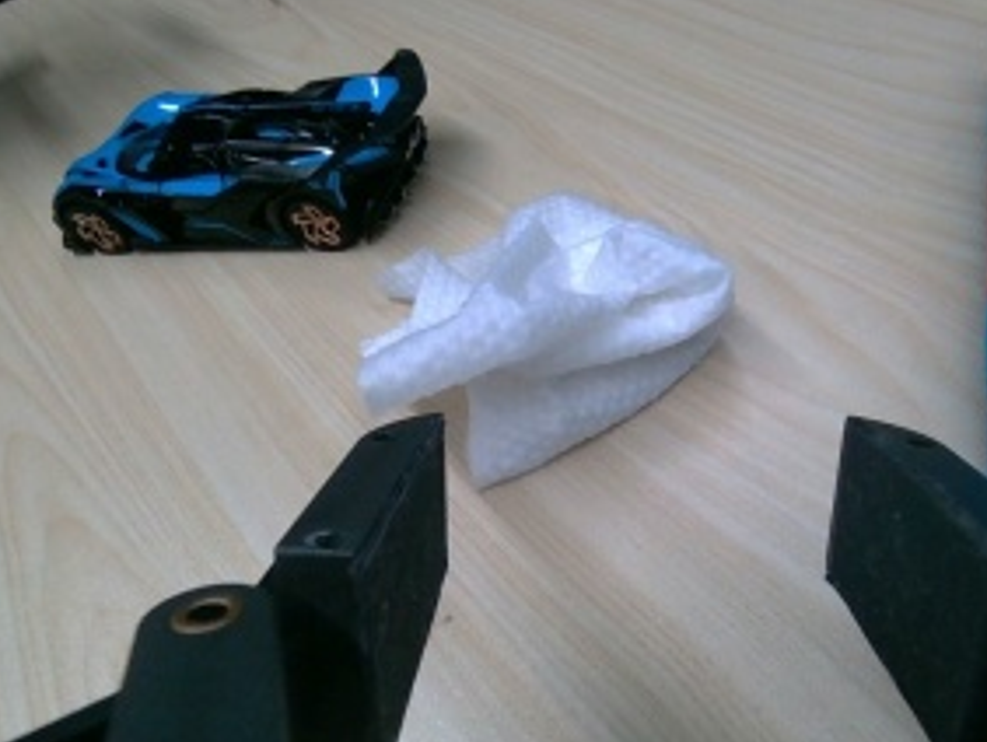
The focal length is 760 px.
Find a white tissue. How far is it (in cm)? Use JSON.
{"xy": [565, 320], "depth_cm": 16.2}
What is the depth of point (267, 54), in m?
0.357
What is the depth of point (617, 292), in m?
0.175
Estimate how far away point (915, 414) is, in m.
0.176
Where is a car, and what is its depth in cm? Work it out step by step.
Pixel: (253, 166)
Edge pixels: (55, 206), (424, 140)
Size in the image = √((424 − 55)² + (206 − 140)²) = 375 px
Physical size ≈ 13.0 cm
Depth = focal length × physical size ÷ size in the image = 760 × 13.0 ÷ 375 = 26.3 cm
